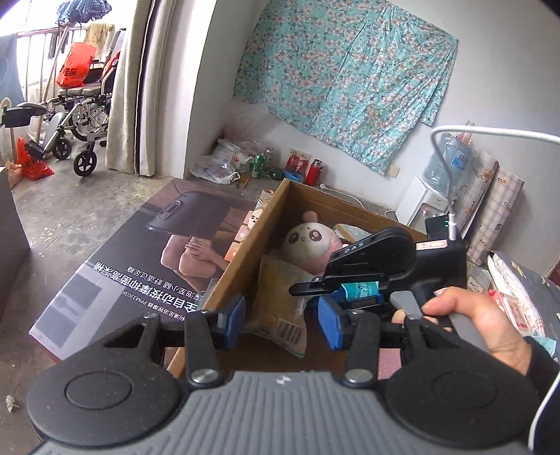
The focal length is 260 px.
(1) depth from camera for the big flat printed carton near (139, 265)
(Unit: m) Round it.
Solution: 0.4 m.
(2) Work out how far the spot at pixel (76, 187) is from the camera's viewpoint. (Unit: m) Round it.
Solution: 1.1 m.
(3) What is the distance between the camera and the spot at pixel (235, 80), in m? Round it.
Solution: 1.5 m.
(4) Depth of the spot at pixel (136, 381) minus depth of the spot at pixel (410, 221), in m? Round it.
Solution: -1.6 m.
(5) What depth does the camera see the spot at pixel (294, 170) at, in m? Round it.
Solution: 1.8 m.
